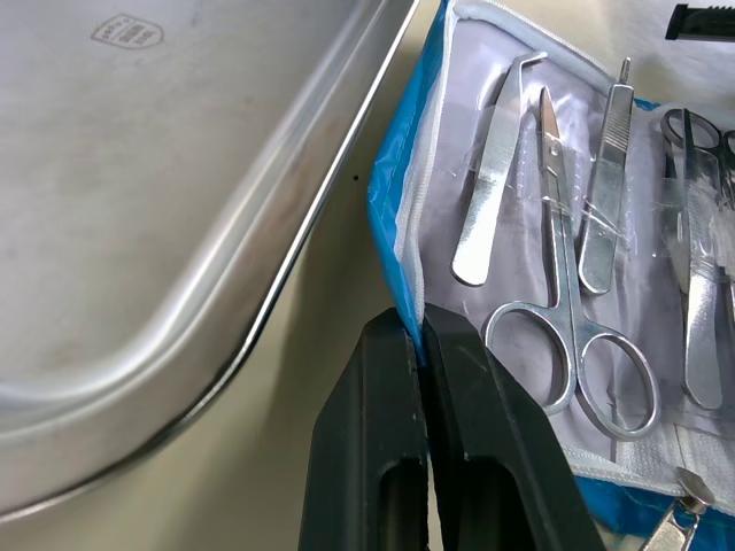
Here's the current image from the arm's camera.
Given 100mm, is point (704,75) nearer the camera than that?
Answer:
No
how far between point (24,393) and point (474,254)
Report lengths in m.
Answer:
Around 0.103m
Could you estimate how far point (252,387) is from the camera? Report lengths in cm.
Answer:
Around 10.2cm
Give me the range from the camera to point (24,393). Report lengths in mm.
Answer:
Around 90mm
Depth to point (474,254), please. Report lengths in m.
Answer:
Around 0.113m
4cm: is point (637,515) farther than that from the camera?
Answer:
Yes
